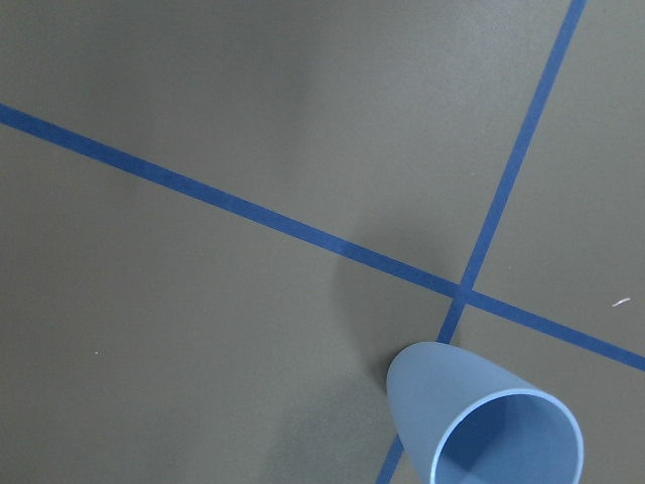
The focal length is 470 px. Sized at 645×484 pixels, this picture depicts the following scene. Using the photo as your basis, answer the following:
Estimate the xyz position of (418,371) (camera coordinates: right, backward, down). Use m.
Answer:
(0.055, -0.271, 0.073)

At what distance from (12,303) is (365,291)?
0.209m

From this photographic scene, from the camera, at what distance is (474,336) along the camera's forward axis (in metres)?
0.321

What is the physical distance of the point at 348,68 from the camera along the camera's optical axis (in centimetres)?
28.5

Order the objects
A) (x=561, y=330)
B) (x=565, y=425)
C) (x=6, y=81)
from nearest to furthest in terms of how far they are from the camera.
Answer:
(x=565, y=425) < (x=6, y=81) < (x=561, y=330)

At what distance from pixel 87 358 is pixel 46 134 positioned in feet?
0.430

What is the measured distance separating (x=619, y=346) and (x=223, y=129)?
1.044 ft

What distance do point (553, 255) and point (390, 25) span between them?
188 millimetres

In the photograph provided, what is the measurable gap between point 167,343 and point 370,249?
5.44 inches

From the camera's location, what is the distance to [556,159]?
0.316 meters

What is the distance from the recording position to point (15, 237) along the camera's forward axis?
0.264m

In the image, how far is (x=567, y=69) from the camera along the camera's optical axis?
12.20 inches

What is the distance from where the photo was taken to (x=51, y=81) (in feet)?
0.845

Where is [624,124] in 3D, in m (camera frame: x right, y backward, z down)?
(0.208, -0.322, -0.083)

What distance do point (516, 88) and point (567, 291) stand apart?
0.145m

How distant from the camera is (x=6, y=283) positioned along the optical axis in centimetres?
26.6

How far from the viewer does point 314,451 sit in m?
0.311

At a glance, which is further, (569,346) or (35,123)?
(569,346)

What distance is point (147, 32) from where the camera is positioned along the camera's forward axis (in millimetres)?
263

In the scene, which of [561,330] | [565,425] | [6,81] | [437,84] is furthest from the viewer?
[561,330]

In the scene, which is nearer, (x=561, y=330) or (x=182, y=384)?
(x=182, y=384)

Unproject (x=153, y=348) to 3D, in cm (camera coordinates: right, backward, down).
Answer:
(-10.3, -28.5, 6.3)

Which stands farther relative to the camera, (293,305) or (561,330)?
(561,330)
